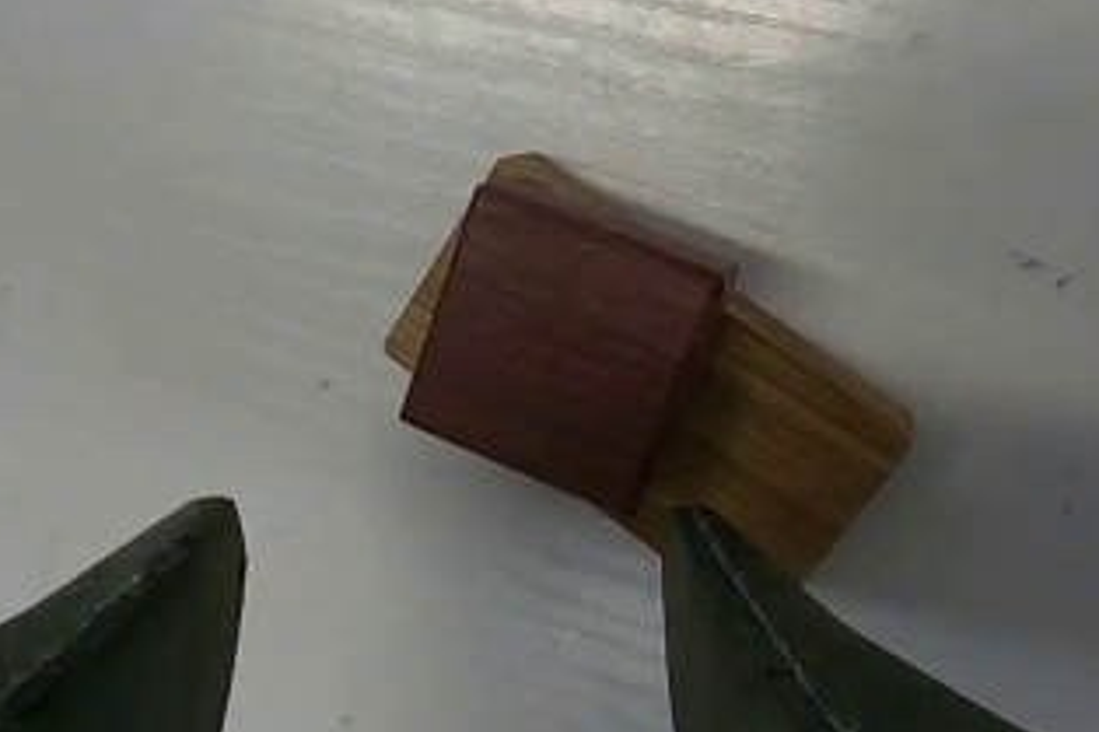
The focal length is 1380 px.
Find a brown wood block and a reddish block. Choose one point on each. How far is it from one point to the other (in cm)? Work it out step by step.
Brown wood block: pixel (785, 443), depth ≈ 16.2 cm
Reddish block: pixel (575, 323), depth ≈ 15.1 cm
Gap across the image ≈ 2.9 cm
Depth gap = 16.2 - 15.1 = 1.1 cm
Straight-line distance = sqrt(gap across the image^2 + depth gap^2) = sqrt(2.9^2 + 1.1^2) = 3.1 cm
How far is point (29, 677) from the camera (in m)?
0.09
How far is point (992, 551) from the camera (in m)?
0.17
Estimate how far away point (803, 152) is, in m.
0.17
